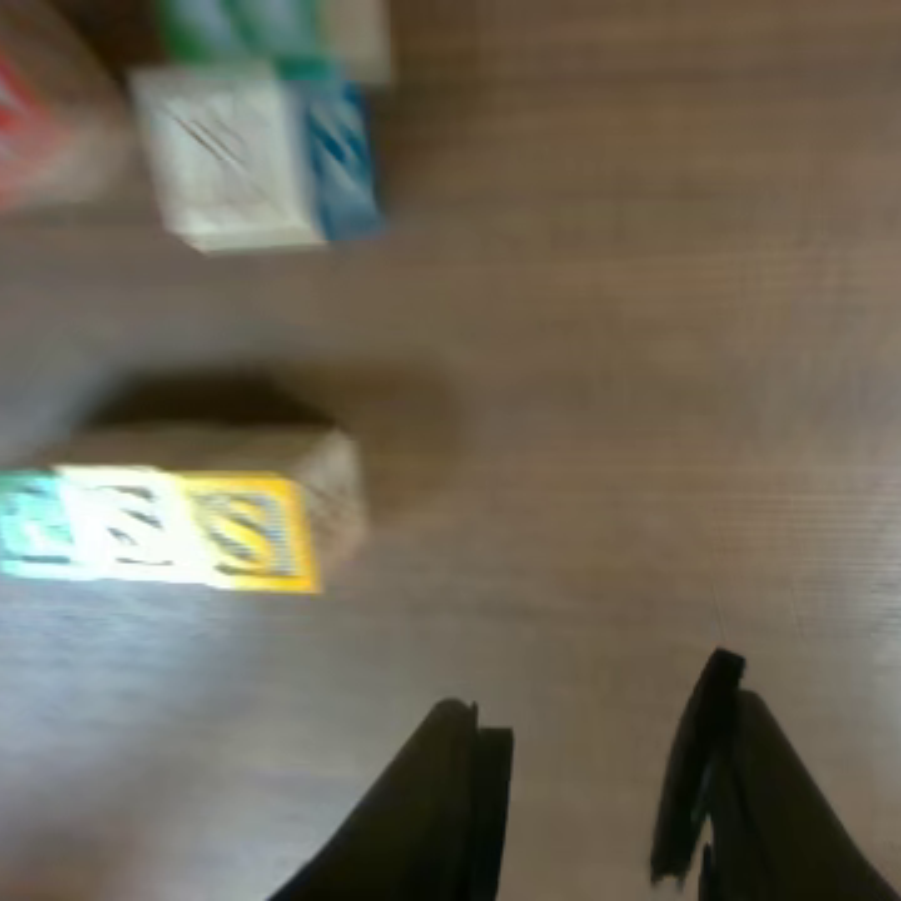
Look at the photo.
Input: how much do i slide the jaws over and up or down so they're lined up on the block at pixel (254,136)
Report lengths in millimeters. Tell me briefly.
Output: The move is 59 mm to the left and 61 mm up.
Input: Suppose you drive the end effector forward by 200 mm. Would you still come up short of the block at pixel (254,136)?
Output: no
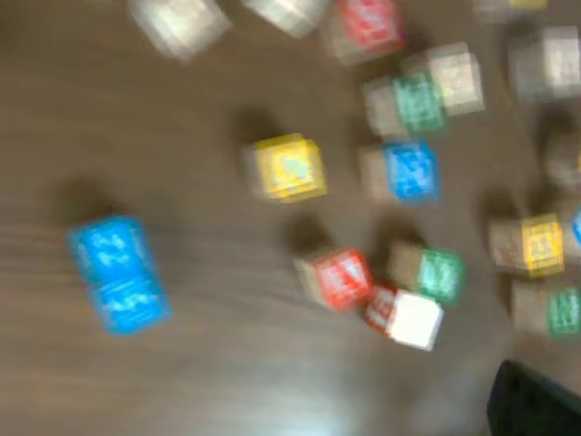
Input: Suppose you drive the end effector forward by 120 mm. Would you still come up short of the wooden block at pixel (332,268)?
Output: yes
